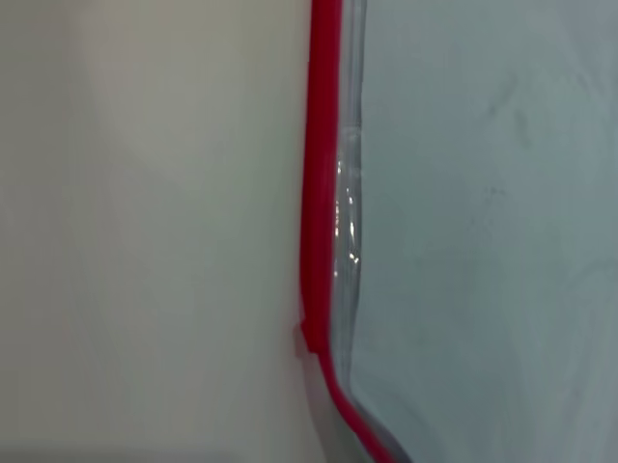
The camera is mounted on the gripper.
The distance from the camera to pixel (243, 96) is 22.6 cm.
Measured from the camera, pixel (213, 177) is 21.6 cm away.
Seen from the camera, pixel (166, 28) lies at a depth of 21.2 cm.
